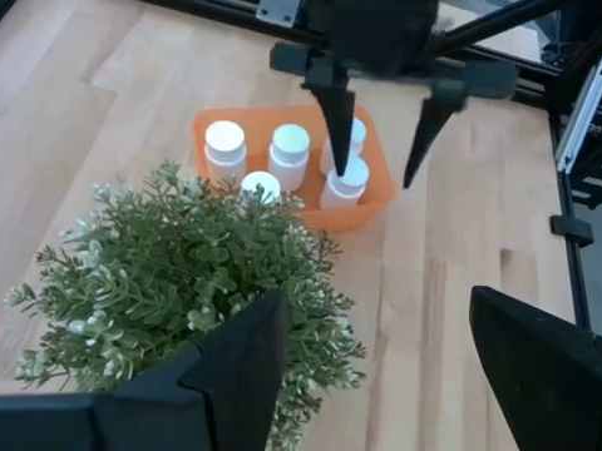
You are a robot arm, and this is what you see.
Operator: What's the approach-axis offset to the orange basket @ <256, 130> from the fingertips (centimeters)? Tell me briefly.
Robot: Around 36.6cm to go.
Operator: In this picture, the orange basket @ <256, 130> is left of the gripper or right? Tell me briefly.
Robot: I'm going with left.
